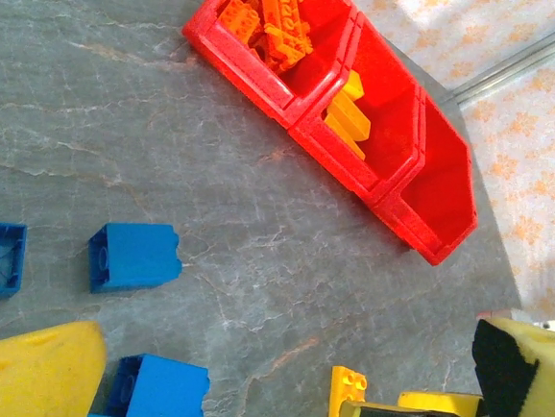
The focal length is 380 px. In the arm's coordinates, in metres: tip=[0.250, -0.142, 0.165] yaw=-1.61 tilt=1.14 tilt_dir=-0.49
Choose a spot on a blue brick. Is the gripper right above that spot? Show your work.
Blue brick: at (133, 256)
Spot straight below the gripper: (82, 374)
Offset right in the picture ≈ 0.003 m
Offset up in the picture ≈ 0.056 m
Picture right, in the arm's axes = (cos(yaw), sin(yaw)) = (cos(-1.61), sin(-1.61)) = (-0.039, -0.999)
Picture up, in the arm's axes = (-sin(yaw), cos(yaw)) = (0.999, -0.039)
Move = offset right × picture right + offset up × picture up = 0.003 × (-0.039, -0.999) + 0.056 × (0.999, -0.039) = (0.056, -0.005) m
Target = tip + move = (0.250, -0.142) + (0.056, -0.005) = (0.306, -0.147) m
Length of the move = √(0.056² + (-0.005)²) = 0.056 m
Lined up (within 0.02 m)? 0.056 ≥ 0.02, so no
